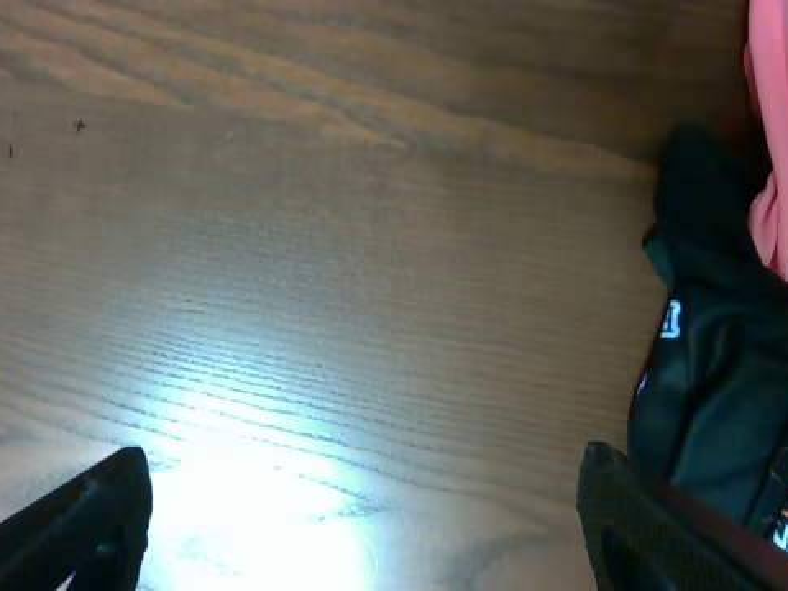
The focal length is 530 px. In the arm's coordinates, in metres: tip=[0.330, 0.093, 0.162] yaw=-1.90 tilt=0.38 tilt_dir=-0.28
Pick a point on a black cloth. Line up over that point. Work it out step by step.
Black cloth: at (736, 411)
Spot straight below the gripper: (368, 345)
Offset right in the image ~ 0.157 m
Offset up in the image ~ -0.021 m
Image right, in the arm's axes = (cos(yaw), sin(yaw)) = (cos(-1.90), sin(-1.90)) = (-0.323, -0.946)
Image up, in the arm's axes = (-sin(yaw), cos(yaw)) = (0.946, -0.323)
Move = offset right * image right + offset up * image up = 0.157 * (-0.323, -0.946) + (-0.021) * (0.946, -0.323) = (-0.071, -0.142) m
New position = tip + move = (0.330, 0.093) + (-0.071, -0.142) = (0.259, -0.049) m
Distance to move = sqrt((-0.071)**2 + (-0.142)**2) = 0.159 m
Lined up already (within 0.02 m)? 0.159 >= 0.02, so no
